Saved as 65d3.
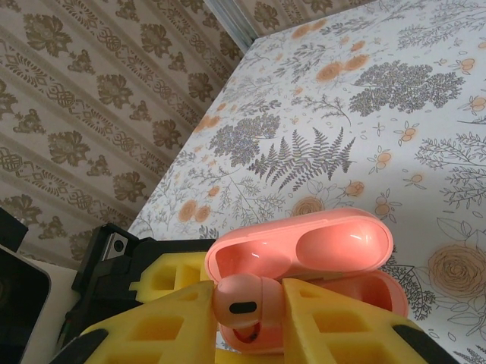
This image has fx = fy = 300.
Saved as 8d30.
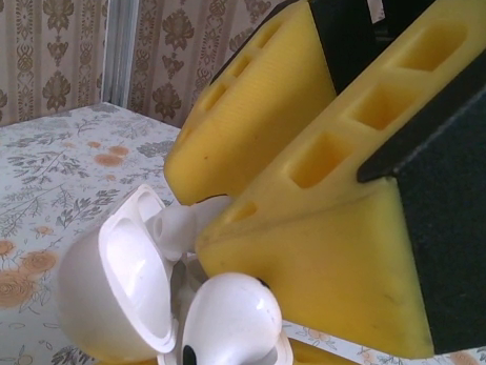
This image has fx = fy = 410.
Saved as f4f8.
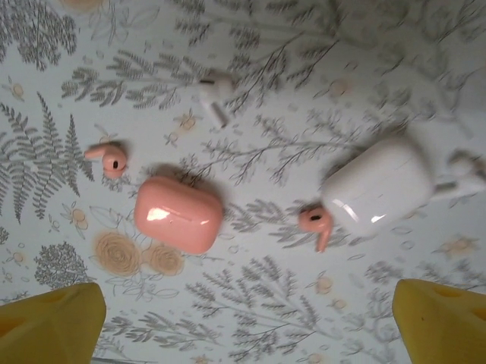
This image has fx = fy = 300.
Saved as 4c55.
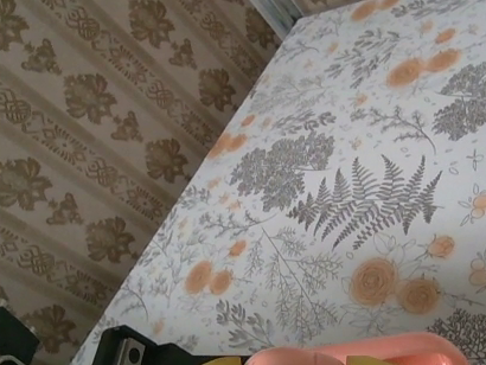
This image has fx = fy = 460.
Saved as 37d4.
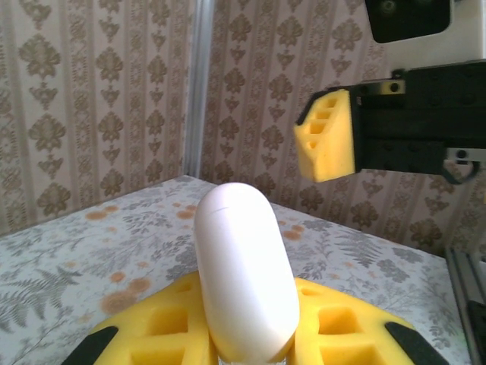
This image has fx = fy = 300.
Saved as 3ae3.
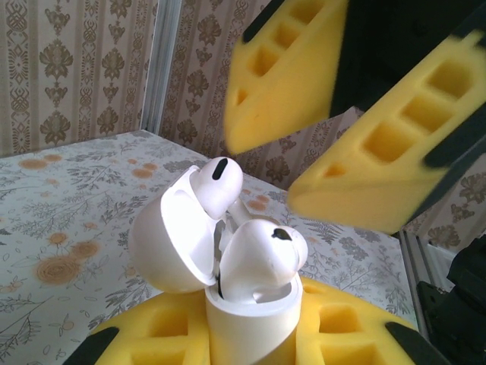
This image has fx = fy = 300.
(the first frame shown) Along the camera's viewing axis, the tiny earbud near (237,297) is 81 mm out.
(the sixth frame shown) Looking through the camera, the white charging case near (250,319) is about 55 mm away.
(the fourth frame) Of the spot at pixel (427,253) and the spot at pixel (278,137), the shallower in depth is the spot at pixel (427,253).
